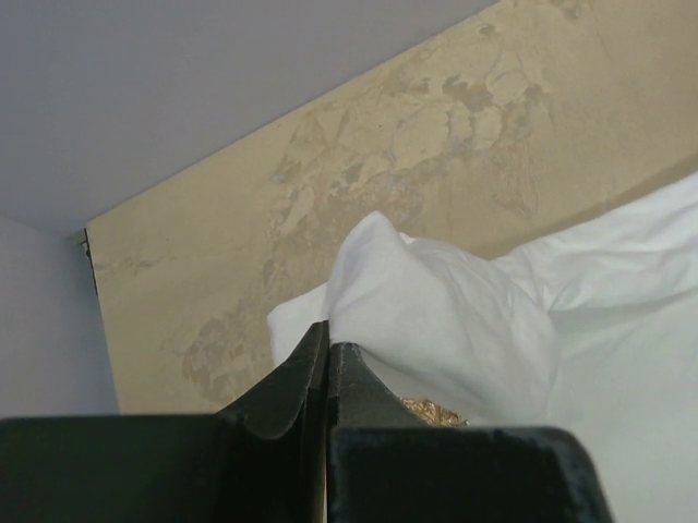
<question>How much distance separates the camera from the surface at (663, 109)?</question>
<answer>Around 33.0 centimetres</answer>
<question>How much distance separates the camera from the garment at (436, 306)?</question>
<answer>Around 14.0 centimetres</answer>
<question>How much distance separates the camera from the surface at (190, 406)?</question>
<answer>Around 35.5 centimetres</answer>
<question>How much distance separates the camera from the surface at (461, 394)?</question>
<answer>Around 14.5 centimetres</answer>
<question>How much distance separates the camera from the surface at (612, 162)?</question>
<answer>Around 32.8 centimetres</answer>
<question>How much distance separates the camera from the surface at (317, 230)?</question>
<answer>Around 37.3 centimetres</answer>
